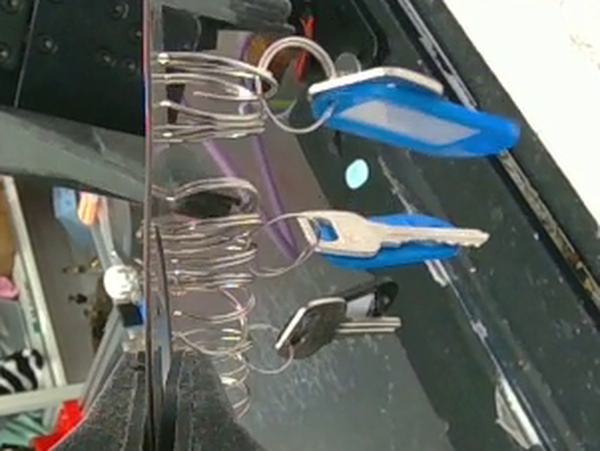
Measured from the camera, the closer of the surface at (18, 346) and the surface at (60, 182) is the surface at (60, 182).
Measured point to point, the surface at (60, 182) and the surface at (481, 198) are 27.6 cm apart.
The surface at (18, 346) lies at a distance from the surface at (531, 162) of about 197.7 cm.
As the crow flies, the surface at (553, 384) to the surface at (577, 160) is 10.9 cm.
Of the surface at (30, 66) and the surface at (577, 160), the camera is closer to the surface at (30, 66).
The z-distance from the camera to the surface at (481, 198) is 42.7 cm.
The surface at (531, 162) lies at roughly 39.9 cm from the camera.
